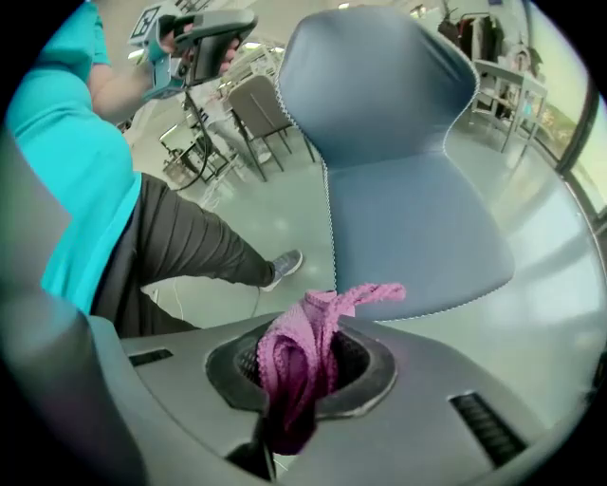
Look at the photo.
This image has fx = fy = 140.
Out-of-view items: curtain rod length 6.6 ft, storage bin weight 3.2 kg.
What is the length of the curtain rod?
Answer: The curtain rod is 6.6 ft long.
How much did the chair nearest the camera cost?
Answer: Can't tell from the photo.
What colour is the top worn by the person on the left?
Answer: The person's top is bright turquoise.
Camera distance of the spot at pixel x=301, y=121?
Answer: approx. 25.2 cm
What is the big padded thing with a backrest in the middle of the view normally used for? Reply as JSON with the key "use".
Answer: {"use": "sitting on"}
